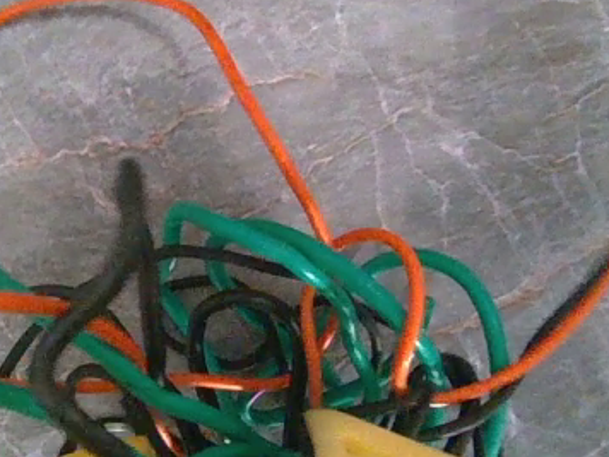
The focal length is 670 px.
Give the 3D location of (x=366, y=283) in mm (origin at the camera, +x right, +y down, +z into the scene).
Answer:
(9, 8, 105)

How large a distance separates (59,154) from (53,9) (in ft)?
0.080

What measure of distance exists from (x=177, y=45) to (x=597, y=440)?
0.113 m

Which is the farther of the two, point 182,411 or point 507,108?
point 507,108

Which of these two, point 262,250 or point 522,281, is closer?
point 262,250

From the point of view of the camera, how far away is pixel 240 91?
0.117 m

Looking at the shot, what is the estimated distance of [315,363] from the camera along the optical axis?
0.348ft

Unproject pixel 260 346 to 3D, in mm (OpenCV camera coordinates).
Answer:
(-8, 21, 122)

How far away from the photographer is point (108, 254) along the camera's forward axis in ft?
0.376

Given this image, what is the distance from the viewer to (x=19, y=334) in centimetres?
11.3

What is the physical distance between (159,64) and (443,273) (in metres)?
0.063

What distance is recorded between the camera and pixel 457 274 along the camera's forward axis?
0.413 feet

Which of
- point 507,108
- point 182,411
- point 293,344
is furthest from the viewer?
point 507,108

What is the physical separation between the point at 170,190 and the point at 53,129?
0.023 meters

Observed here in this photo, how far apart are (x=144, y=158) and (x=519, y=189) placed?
0.231 feet

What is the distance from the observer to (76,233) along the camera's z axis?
0.370 feet

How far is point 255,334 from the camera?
124 mm

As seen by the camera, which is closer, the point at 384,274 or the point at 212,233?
the point at 212,233

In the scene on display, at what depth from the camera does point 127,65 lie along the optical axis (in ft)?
0.365

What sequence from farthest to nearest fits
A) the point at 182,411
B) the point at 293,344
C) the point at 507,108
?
the point at 507,108, the point at 293,344, the point at 182,411

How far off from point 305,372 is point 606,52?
0.084m

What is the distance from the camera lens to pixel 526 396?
139 mm

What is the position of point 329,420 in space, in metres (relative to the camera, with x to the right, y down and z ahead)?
(0.003, 0.024, 0.088)
